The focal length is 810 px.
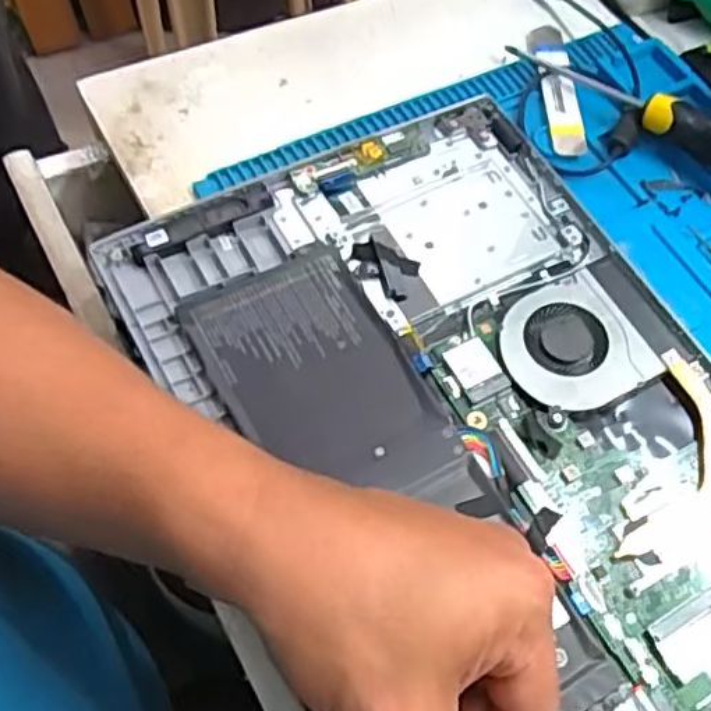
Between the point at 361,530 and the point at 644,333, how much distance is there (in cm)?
20.6

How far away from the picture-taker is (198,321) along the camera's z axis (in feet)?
1.304

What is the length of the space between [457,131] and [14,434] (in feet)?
0.966

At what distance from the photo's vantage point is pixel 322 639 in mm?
241

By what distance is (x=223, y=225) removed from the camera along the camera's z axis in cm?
43.2

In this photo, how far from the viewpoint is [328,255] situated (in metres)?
0.419

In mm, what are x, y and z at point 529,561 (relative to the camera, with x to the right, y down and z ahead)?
(58, 68, 261)

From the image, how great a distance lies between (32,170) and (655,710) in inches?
17.42

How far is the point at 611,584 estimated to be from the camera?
0.329 metres

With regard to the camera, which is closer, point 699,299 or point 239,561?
point 239,561

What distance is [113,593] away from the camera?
50.8 centimetres

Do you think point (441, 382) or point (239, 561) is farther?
point (441, 382)

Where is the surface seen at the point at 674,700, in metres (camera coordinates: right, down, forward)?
(0.126, 0.137, 0.304)

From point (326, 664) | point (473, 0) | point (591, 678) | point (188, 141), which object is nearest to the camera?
point (326, 664)

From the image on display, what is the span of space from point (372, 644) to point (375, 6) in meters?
0.449

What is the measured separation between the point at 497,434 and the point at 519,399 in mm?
21

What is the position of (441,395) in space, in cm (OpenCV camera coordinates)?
(4.1, 1.9, 38.0)

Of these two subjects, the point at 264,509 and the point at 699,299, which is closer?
the point at 264,509

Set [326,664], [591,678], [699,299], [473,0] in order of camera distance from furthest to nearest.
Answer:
[473,0]
[699,299]
[591,678]
[326,664]

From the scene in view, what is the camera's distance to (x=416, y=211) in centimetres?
43.8

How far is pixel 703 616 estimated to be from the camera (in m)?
0.320

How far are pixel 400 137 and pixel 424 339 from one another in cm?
13.3

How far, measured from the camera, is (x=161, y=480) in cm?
26.6
